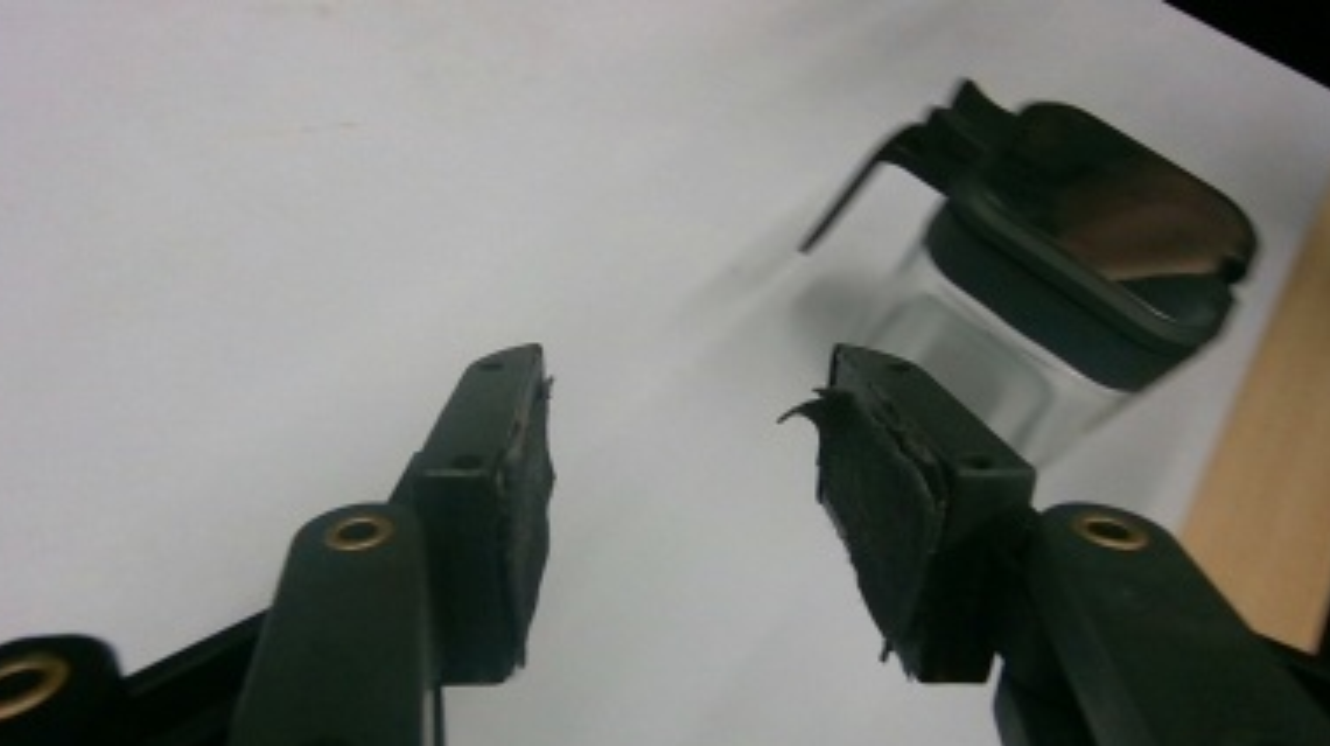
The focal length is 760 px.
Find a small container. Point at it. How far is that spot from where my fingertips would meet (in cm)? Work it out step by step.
Where the fingertips would meet: pixel (698, 471), depth ≈ 11.4 cm
Small container: pixel (1069, 271), depth ≈ 18.5 cm
Ahead = object depth - fingertip depth = 18.5 - 11.4 = 7.1 cm
Right of the fingertips ≈ 9.7 cm
Down from the fingertips ≈ -4.4 cm
Distance = √(ahead² + right² + down²) = √(7.1² + 9.7² + (-4.4)²) = 12.8 cm
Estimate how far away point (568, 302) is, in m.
0.262
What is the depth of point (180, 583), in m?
0.190
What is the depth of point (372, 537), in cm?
7.5
